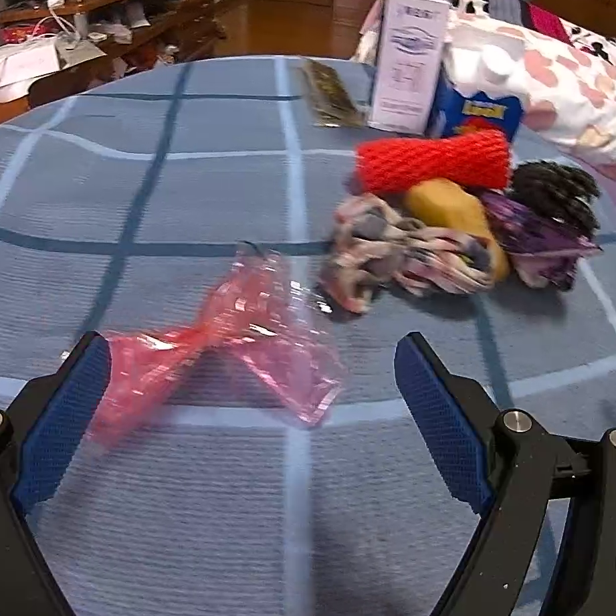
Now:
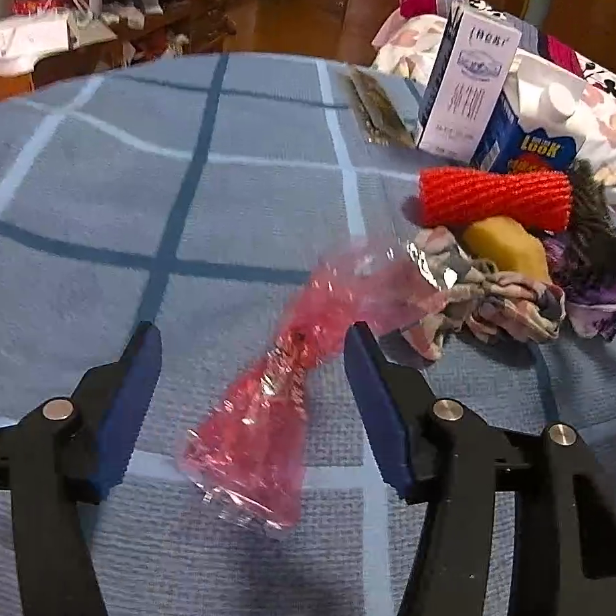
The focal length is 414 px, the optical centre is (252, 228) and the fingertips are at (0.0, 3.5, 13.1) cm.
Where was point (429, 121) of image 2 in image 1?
[375, 99]
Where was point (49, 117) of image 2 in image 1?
[28, 137]
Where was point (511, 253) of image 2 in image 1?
[444, 211]
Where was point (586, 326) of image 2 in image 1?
[533, 274]
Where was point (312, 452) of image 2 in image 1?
[239, 396]
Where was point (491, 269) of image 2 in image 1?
[416, 227]
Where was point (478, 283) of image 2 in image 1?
[399, 240]
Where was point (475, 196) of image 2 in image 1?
[409, 162]
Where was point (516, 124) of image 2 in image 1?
[454, 90]
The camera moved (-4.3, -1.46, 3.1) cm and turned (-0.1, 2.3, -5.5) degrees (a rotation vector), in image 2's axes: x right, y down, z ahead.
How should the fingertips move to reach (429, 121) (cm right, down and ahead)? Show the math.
Same point in image 1: (375, 99)
Lens distortion: too large to triangulate
Depth ≈ 31.6 cm
Right of the camera ≈ 14.9 cm
Down from the camera ≈ -9.0 cm
From the fingertips = (right, down, depth) - fingertips = (14.9, -9.0, 31.6) - (0.0, 3.5, 13.1) = (14.9, -12.5, 18.5) cm
Between the fingers? no
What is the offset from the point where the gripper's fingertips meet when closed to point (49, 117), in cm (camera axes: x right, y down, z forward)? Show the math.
Same point in image 1: (28, 137)
Lens distortion: too large to triangulate
Depth ≈ 24.8 cm
Right of the camera ≈ -13.7 cm
Down from the camera ≈ -7.5 cm
From the fingertips = (right, down, depth) - fingertips = (-13.7, -7.5, 24.8) - (0.0, 3.5, 13.1) = (-13.7, -11.0, 11.7) cm
Between the fingers? no
